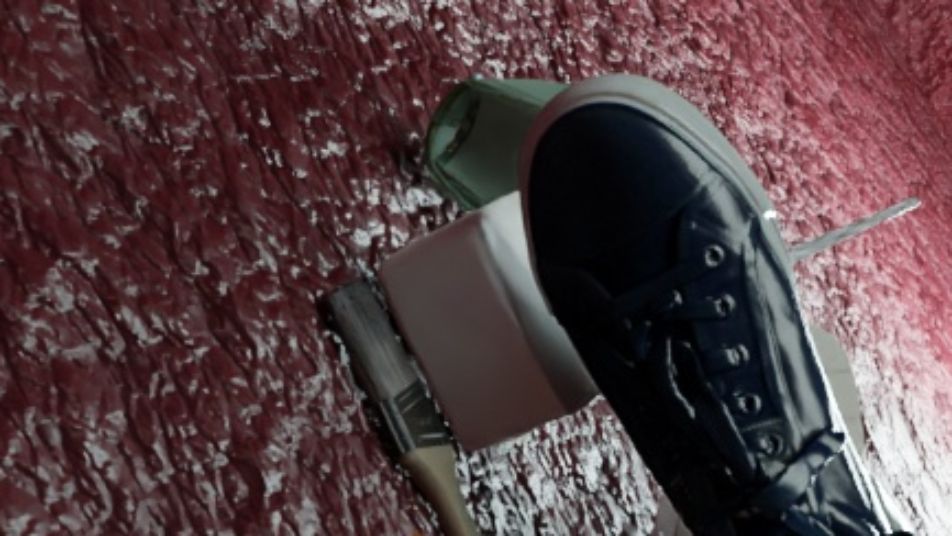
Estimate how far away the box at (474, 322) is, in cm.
88.5
